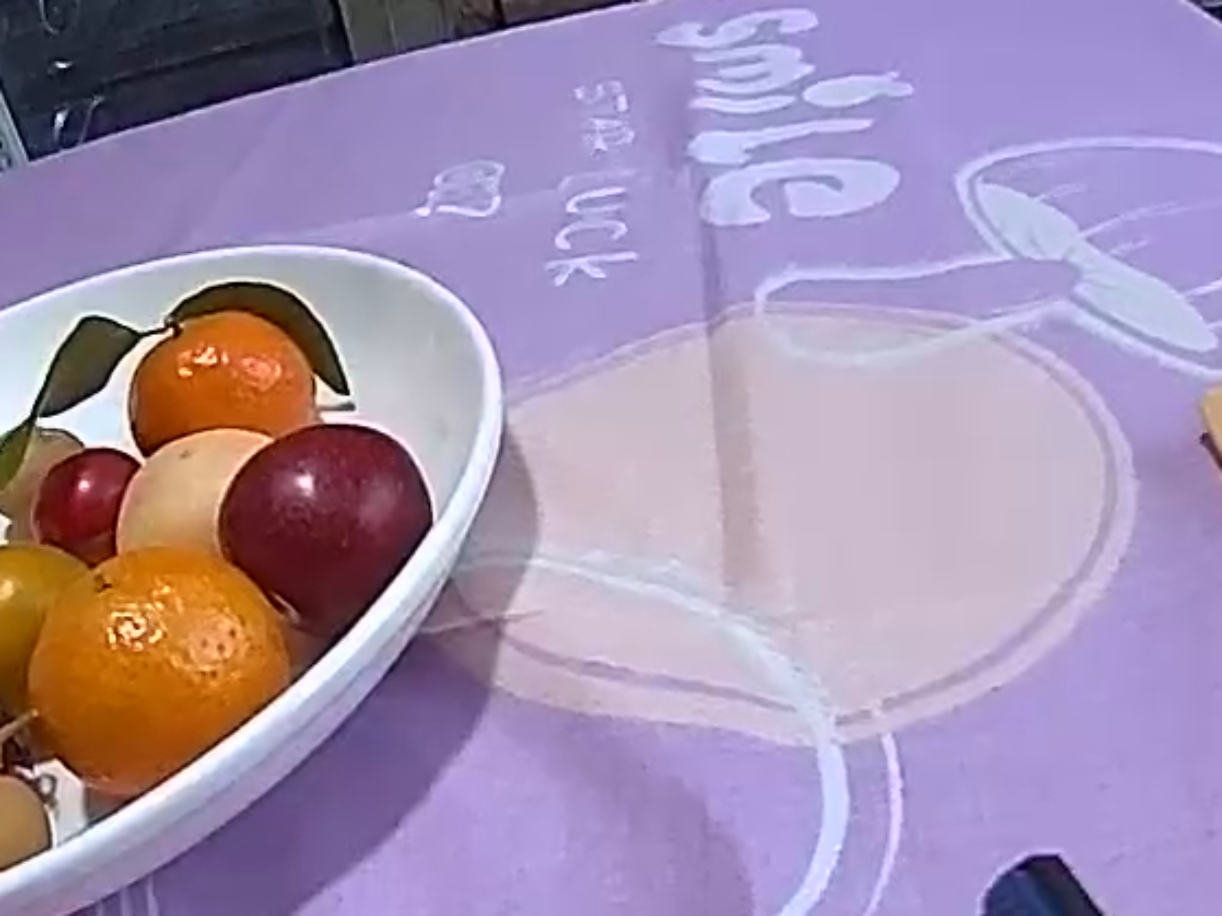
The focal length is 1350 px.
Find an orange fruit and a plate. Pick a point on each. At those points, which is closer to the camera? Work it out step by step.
Orange fruit: at (156, 661), depth ≈ 22.6 cm
Plate: at (412, 346), depth ≈ 33.1 cm
Compare the depths: 22.6 < 33.1
Closer to the camera: orange fruit
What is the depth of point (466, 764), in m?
0.250
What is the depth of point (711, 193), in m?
0.432
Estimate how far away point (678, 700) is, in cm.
24.8
